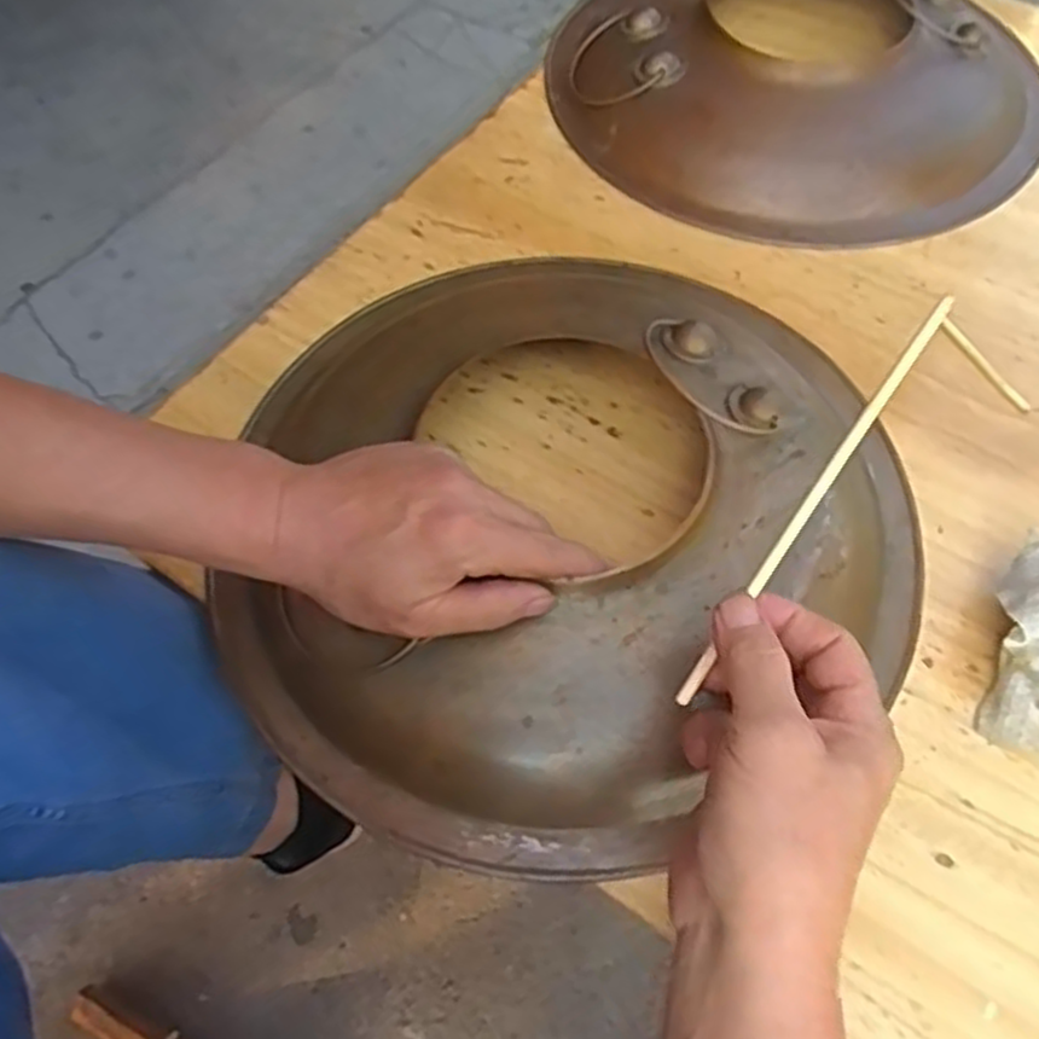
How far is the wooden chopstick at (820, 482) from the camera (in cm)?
33.1
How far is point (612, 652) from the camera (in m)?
0.418
